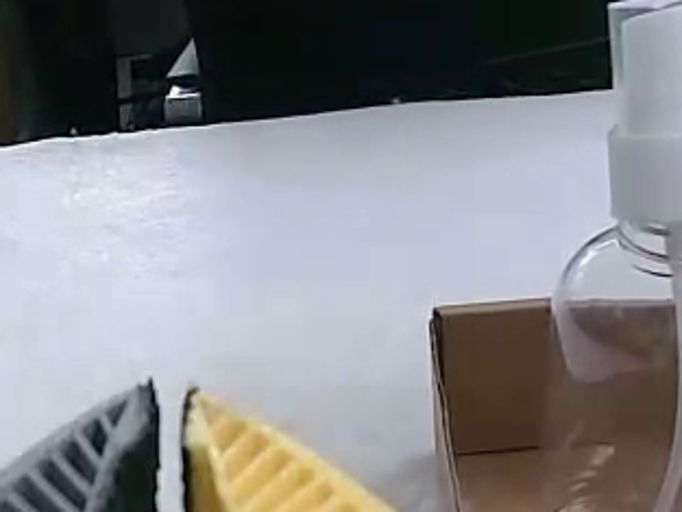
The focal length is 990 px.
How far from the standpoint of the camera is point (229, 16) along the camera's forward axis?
64.1 cm

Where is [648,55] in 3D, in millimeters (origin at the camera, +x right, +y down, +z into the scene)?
(54, -36, 182)

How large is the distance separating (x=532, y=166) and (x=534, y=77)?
0.208 meters

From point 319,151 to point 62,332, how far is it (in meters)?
0.162

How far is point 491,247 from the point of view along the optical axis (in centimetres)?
41.5

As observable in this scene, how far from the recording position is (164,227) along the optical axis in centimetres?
43.1

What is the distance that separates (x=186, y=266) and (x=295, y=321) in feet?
0.193

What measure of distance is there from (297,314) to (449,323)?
0.360ft

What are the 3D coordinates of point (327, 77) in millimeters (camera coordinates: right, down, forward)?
(-8, -121, 667)

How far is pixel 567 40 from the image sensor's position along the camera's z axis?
0.653 metres

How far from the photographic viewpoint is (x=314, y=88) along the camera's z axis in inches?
26.45

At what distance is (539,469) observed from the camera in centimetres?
30.3

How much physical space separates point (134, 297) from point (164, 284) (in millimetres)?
14

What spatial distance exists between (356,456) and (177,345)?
8.6 centimetres

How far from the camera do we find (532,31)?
648 mm

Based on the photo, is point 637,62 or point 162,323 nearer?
point 637,62

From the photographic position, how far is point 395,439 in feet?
1.079

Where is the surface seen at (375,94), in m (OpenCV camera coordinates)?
(0.024, -0.109, 0.674)

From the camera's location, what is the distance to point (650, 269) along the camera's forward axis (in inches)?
7.83
